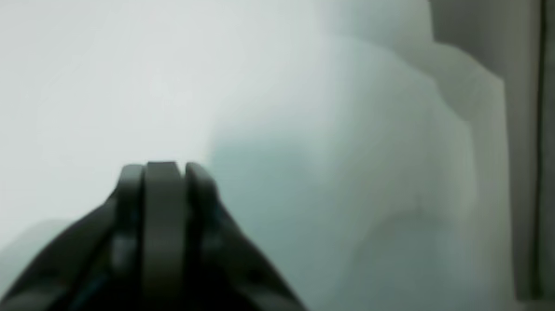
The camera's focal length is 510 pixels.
Question: Which of pixel (430, 32) or pixel (37, 203) is the shorter distance from the camera?
Answer: Pixel (37, 203).

Question: Estimate depth: pixel (270, 236). In centimetres, please.
Answer: 17.3 cm.

Question: Which is the more distant of pixel (251, 164) and pixel (27, 88)?
Answer: Pixel (251, 164).

